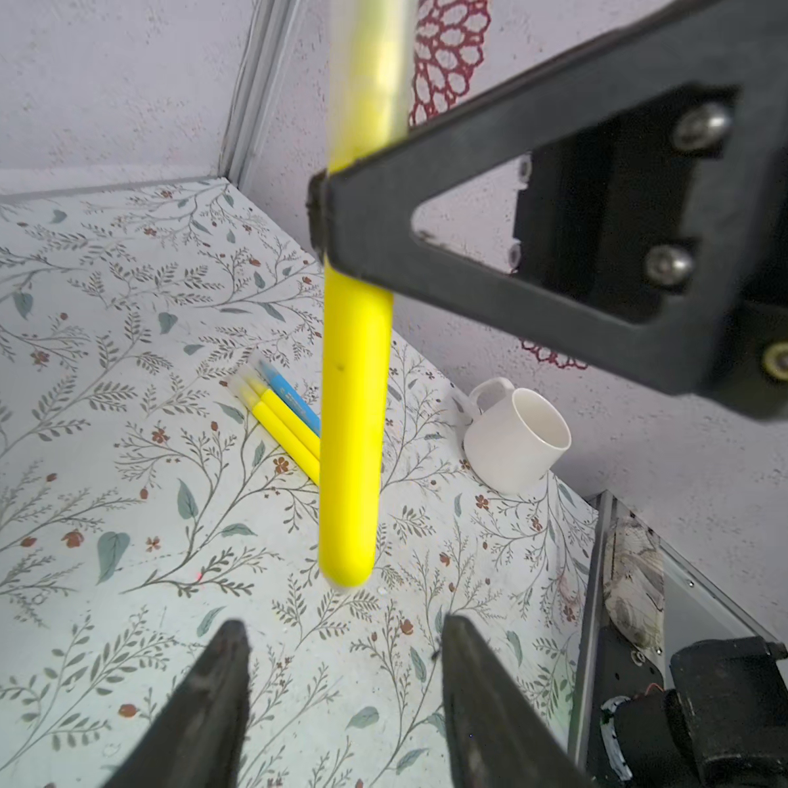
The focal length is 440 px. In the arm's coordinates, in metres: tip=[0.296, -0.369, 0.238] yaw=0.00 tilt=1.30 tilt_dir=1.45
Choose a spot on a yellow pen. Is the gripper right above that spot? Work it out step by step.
Yellow pen: pixel (354, 409)
Spot straight below the gripper: (179, 785)
Offset right in the image ~ -0.021 m, ignoring height (the point only appears right of the landing spot because of the viewpoint)
Offset up in the image ~ 0.019 m
Image right, in the arm's axes = (cos(yaw), sin(yaw)) = (cos(0.00), sin(0.00)) = (1.000, 0.000)
Image up, in the arm's axes = (-sin(yaw), cos(yaw)) = (0.000, 1.000)
Move = offset right * image right + offset up * image up = -0.021 * (1.000, 0.000) + 0.019 * (0.000, 1.000) = (-0.021, 0.019) m
Goal = tip + move = (0.296, -0.369) + (-0.021, 0.019) = (0.275, -0.350) m
Distance to move = sqrt((-0.021)**2 + 0.019**2) = 0.028 m
Lined up (within 0.02 m)? 0.028 >= 0.02, so no
